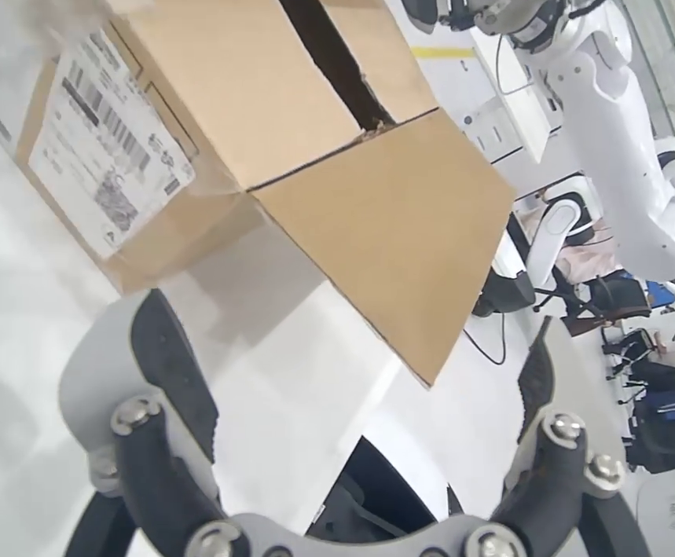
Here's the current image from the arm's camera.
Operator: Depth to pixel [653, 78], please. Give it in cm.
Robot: 516.3 centimeters
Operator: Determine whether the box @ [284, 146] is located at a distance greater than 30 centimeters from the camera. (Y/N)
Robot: N
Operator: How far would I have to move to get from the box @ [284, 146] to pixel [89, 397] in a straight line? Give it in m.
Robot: 0.145 meters
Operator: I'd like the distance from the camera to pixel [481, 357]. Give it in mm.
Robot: 2036 millimeters
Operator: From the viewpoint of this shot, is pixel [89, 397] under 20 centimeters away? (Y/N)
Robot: Y
